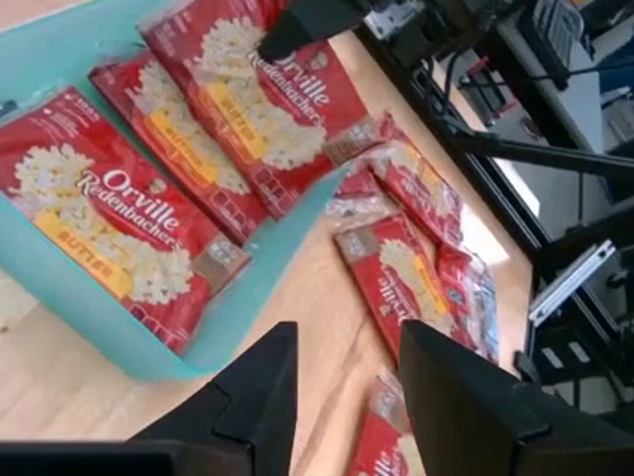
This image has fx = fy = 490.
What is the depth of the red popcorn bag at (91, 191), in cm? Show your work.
True size ≈ 14.9 cm
Edge pixels: (12, 120), (209, 297)
Size in pixels = √((209 - 12)² + (297 - 120)²) = 265 px
Distance from the camera = focal length × true size / size in pixels = 490 × 14.9 / 265 = 27.6 cm
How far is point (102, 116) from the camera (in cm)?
30.3
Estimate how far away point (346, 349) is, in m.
0.391
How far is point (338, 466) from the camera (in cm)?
34.2
